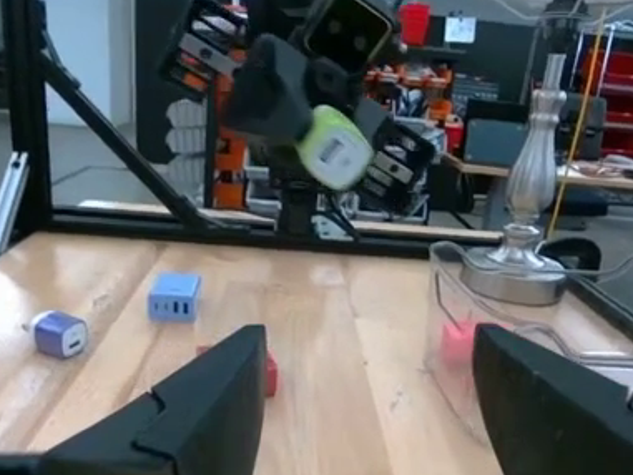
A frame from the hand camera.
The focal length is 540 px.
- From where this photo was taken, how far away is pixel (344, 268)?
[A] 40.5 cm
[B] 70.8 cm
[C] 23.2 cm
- B
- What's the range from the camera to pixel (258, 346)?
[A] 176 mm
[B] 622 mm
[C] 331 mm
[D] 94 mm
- D
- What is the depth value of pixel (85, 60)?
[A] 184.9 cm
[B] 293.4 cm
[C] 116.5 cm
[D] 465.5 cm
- D
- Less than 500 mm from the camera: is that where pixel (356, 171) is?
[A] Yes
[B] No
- A
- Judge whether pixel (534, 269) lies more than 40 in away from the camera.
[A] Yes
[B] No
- B
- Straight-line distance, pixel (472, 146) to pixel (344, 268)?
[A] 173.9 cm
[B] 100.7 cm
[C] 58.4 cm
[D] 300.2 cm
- A
